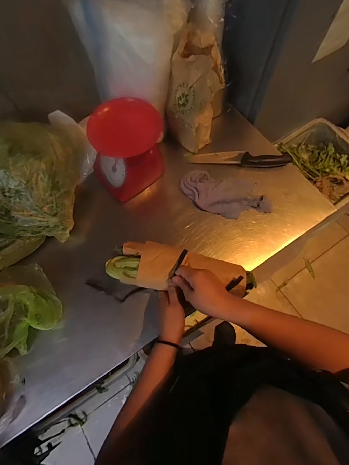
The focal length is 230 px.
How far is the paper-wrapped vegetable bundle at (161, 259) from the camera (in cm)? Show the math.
Endpoints: (111, 259), (255, 287)
Physical size ≈ 30.8 cm
Size in pixels = √((255 − 111)² + (287 − 259)²) = 147 px
Distance from the camera = focal length × physical size ÷ size in pixels = 230 × 30.8 ÷ 147 = 48.2 cm
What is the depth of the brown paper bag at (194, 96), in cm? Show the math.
Endpoints: (204, 30), (188, 151)
Physical size ≈ 30.6 cm
Size in pixels = √((204 − 188)² + (151 − 30)²) = 122 px
Distance from the camera = focal length × physical size ÷ size in pixels = 230 × 30.6 ÷ 122 = 57.7 cm
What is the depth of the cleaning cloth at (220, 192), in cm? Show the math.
Endpoints: (179, 185), (272, 208)
Physical size ≈ 25.3 cm
Size in pixels = √((272 − 179)² + (208 − 185)²) = 96 px
Distance from the camera = focal length × physical size ÷ size in pixels = 230 × 25.3 ÷ 96 = 60.6 cm
